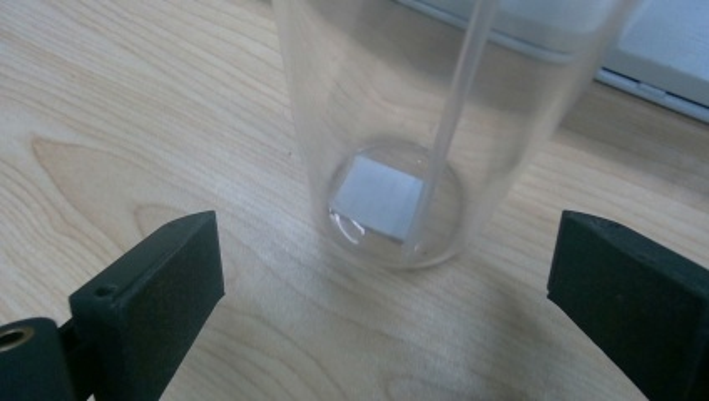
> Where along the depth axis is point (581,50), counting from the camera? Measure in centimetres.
~15.6 centimetres.
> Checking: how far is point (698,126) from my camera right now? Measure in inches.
~5.8 inches.
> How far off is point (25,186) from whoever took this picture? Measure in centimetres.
~13.4 centimetres.
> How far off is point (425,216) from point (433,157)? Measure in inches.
~0.9 inches.
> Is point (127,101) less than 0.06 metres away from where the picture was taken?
No.
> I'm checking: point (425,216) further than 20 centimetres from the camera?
No.
